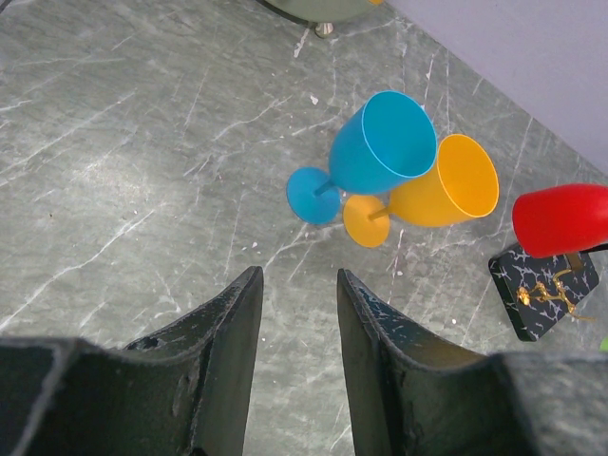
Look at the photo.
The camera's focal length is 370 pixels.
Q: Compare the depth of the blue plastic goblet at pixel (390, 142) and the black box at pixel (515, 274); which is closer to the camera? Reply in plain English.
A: Depth-wise, of the blue plastic goblet at pixel (390, 142) and the black box at pixel (515, 274), the nearer is the blue plastic goblet.
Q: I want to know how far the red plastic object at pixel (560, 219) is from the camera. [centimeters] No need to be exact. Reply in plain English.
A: The red plastic object at pixel (560, 219) lies at roughly 41 cm from the camera.
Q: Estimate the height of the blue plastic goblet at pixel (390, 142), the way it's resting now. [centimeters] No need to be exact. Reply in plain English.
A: As it sits, the blue plastic goblet at pixel (390, 142) is 16 cm tall.
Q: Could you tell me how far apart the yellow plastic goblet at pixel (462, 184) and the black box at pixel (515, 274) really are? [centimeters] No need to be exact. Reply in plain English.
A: The real-world distance between the yellow plastic goblet at pixel (462, 184) and the black box at pixel (515, 274) is approximately 27 cm.
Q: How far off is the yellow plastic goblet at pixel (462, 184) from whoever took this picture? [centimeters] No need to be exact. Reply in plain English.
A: Looking through the camera, the yellow plastic goblet at pixel (462, 184) is about 39 cm away.
